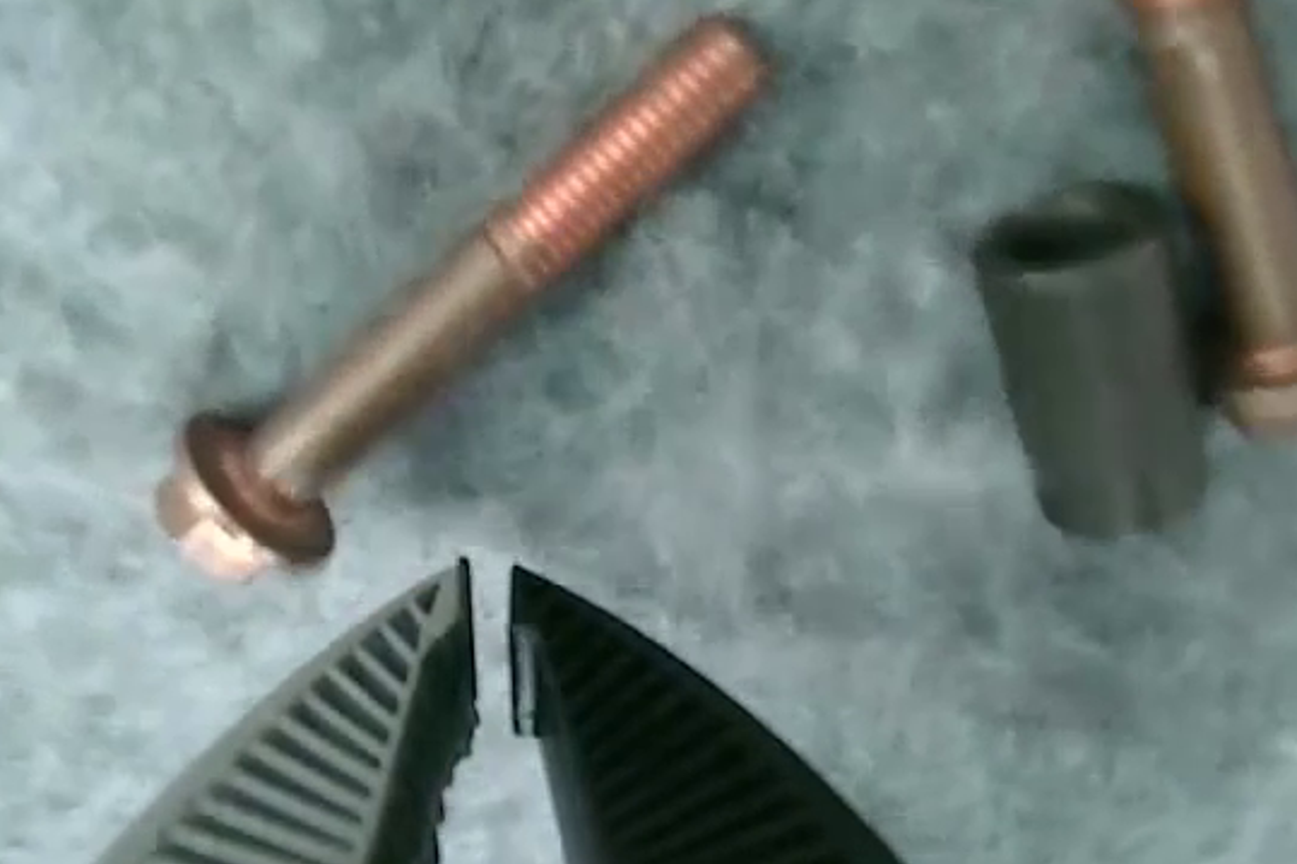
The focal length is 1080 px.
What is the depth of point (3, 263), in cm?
11.2
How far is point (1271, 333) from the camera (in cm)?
11.3
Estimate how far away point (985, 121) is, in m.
0.110
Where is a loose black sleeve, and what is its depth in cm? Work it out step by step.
Position in the image: (1093, 362)
Opposite edges: (1058, 191), (1142, 529)
Size in pixels = √((1142 - 1058)² + (529 - 191)²) = 348 px
Actual size ≈ 3.7 cm
Depth = focal length · actual size / size in pixels = 1080 · 3.7 / 348 = 11.5 cm
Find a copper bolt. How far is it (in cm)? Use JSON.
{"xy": [468, 290], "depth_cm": 11.1}
